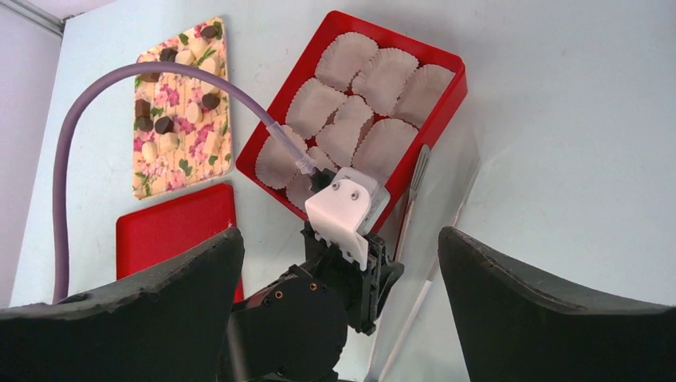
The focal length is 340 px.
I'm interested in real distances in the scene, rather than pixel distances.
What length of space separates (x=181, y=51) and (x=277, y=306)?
610 millimetres

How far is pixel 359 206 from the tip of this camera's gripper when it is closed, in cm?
10.2

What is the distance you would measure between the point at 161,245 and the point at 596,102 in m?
0.63

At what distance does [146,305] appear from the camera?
7.7 centimetres

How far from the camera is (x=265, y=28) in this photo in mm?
567

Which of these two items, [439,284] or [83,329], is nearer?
[83,329]

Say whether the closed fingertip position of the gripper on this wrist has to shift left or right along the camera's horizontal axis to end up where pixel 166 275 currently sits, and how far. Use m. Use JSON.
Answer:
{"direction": "left", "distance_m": 0.046}

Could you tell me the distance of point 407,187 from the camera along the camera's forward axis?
0.43 m

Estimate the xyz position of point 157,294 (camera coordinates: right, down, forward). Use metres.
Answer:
(-0.044, 0.025, 0.082)

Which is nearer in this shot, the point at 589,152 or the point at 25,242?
the point at 589,152

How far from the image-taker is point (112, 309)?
2.65 inches

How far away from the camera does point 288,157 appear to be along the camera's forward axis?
0.50 m

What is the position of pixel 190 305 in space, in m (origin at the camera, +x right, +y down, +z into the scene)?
(-0.043, 0.033, 0.098)

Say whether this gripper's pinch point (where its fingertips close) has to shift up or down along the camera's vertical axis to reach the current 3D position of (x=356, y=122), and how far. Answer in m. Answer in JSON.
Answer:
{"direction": "up", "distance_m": 0.106}

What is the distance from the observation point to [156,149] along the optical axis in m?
0.61

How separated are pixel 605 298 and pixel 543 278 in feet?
0.05

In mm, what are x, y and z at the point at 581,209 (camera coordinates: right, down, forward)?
(250, 19, 353)

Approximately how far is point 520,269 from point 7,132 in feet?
3.45

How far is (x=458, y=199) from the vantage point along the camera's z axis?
0.40 metres

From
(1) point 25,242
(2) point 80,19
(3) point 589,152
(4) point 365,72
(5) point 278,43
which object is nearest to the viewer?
(3) point 589,152

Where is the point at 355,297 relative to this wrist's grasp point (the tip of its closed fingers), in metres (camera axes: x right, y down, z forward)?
(0.013, 0.073, 0.145)

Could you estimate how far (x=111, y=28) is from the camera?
743 mm

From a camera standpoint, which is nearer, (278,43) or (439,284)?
(439,284)

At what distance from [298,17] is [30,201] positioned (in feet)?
2.49

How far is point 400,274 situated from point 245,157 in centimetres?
25.5

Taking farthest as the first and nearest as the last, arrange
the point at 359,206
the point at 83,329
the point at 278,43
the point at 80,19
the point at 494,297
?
1. the point at 80,19
2. the point at 278,43
3. the point at 359,206
4. the point at 494,297
5. the point at 83,329

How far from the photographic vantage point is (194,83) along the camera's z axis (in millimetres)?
602
